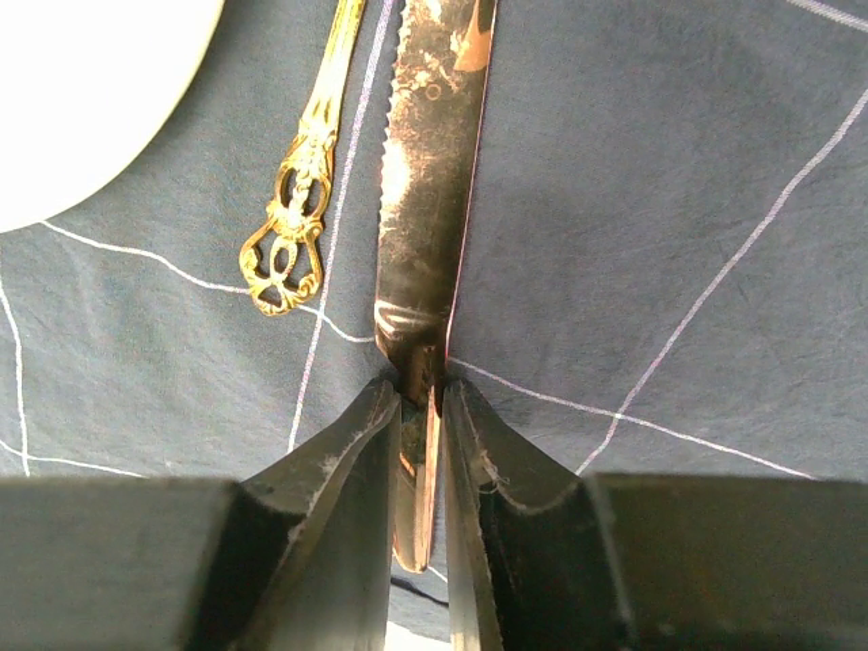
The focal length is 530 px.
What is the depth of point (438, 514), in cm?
17.8
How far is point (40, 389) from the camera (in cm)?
16.8
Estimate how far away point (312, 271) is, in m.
0.132
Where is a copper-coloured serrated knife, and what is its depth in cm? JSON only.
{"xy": [444, 48], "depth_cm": 9.9}
